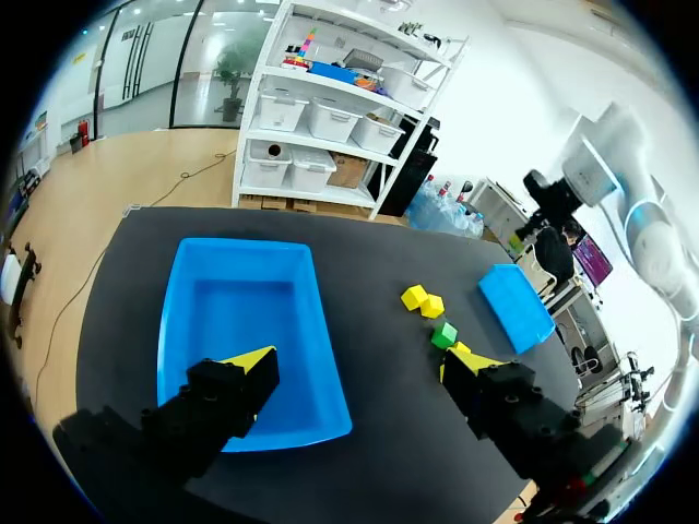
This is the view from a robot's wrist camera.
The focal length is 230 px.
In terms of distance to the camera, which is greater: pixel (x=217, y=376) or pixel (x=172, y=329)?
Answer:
pixel (x=172, y=329)
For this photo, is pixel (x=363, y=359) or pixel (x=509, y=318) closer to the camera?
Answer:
pixel (x=363, y=359)
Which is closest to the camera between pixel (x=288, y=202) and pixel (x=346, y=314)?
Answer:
pixel (x=346, y=314)
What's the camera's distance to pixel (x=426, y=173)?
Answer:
177.3 centimeters
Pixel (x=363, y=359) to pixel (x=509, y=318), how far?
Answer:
38.0 centimeters
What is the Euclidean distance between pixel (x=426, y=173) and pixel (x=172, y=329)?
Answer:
196.7 centimeters
